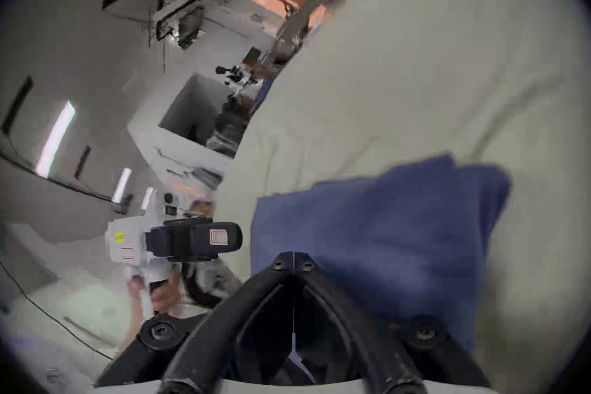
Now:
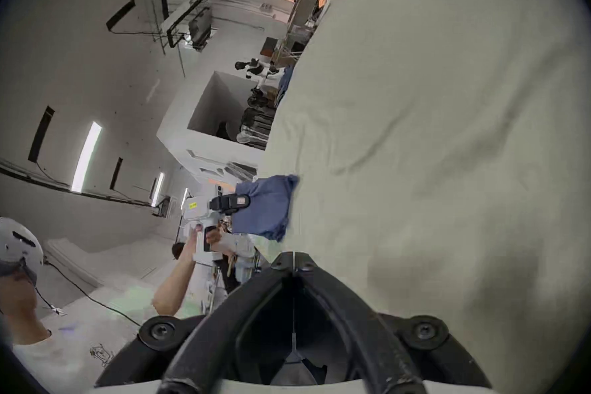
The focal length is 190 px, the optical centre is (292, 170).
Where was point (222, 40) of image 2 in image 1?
[208, 43]
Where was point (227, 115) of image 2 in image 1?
[199, 119]
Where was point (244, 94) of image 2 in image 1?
[220, 100]
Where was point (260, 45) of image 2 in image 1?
[244, 54]
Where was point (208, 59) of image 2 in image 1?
[191, 59]
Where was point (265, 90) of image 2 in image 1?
[241, 99]
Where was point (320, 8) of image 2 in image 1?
[309, 28]
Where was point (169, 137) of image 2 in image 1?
[139, 132]
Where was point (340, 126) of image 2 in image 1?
[315, 141]
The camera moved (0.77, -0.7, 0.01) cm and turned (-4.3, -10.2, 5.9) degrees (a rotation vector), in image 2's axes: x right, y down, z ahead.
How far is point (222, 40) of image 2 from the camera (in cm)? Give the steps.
In image 1: (208, 43)
Lens distortion: too large to triangulate
Depth by eye ≈ 479.3 cm
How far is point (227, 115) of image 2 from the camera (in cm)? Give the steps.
In image 1: (199, 119)
Lens distortion: too large to triangulate
Depth by eye ≈ 655.6 cm
